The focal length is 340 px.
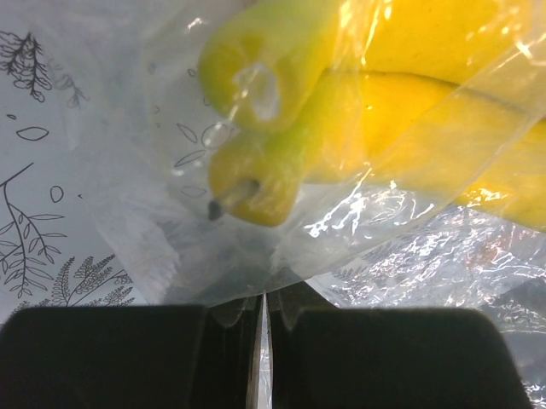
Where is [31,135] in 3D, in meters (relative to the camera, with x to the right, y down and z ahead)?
(-0.063, -0.019, 0.088)

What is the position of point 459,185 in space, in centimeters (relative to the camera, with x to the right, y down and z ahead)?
(6.5, -0.8, 11.2)

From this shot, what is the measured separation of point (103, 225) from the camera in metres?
0.12

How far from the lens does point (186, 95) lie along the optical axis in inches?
3.66

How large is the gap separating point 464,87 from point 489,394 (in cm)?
9.5

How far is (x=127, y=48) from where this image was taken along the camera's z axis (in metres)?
0.08

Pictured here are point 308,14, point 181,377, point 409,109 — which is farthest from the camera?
point 409,109

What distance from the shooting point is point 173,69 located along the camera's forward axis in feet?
0.29

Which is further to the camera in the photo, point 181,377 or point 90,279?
point 90,279

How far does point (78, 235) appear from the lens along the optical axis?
0.11 metres

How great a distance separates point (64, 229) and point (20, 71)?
52 millimetres

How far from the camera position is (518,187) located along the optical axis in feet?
0.37

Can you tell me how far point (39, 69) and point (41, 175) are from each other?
0.03 meters

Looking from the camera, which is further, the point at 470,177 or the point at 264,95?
the point at 470,177

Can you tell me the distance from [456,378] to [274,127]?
0.08 m

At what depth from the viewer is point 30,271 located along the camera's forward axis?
0.12 m

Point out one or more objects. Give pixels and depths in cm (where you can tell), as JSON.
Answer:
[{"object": "bananas", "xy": [357, 111], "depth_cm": 10.0}, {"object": "clear film", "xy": [256, 255]}]

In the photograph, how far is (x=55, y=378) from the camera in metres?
0.03
